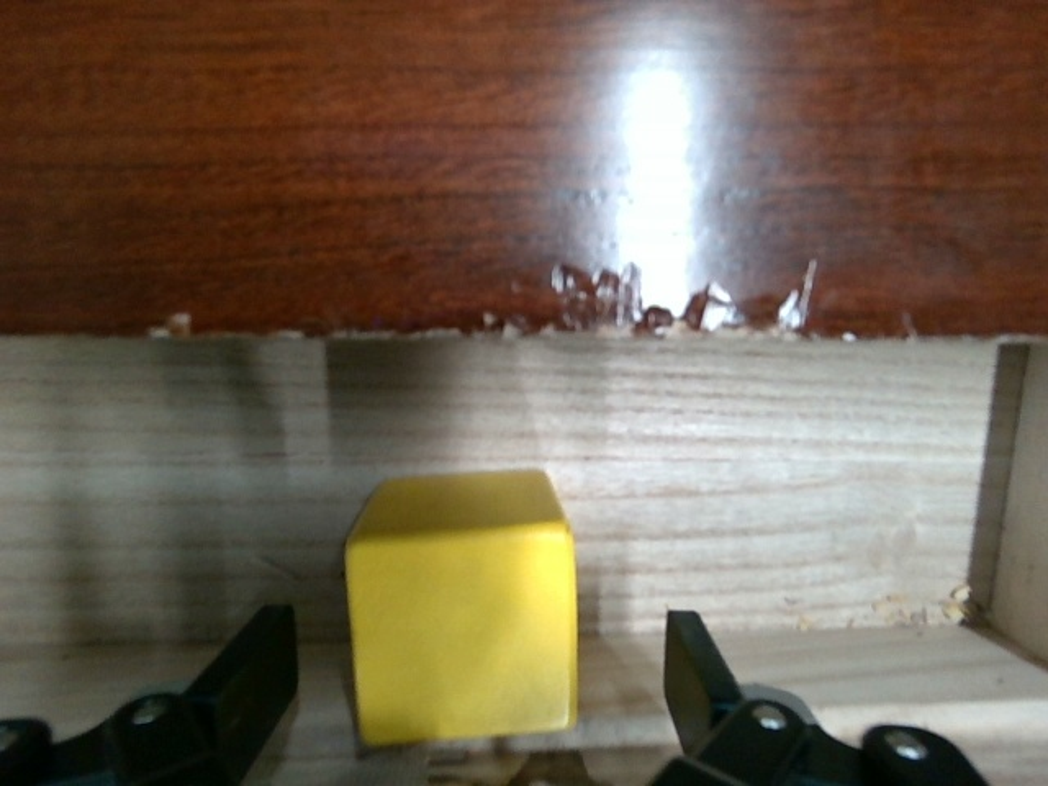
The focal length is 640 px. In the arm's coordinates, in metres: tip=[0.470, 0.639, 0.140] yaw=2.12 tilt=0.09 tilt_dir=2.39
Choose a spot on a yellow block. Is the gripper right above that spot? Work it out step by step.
Yellow block: at (460, 560)
Where the gripper would land: (486, 626)
Offset right in the image ≈ -0.006 m
Offset up in the image ≈ 0.027 m
Image right, in the arm's axes = (cos(yaw), sin(yaw)) = (cos(2.12), sin(2.12)) = (-0.522, 0.853)
Image up, in the arm's axes = (-sin(yaw), cos(yaw)) = (-0.853, -0.522)
Move = offset right · image right + offset up · image up = -0.006 · (-0.522, 0.853) + 0.027 · (-0.853, -0.522) = (-0.020, -0.019) m
Goal = tip + move = (0.470, 0.639) + (-0.020, -0.019) = (0.450, 0.620) m
Length of the move = √((-0.020)² + (-0.019)²) = 0.028 m
Lined up (within 0.02 m)? 0.028 ≥ 0.02, so no
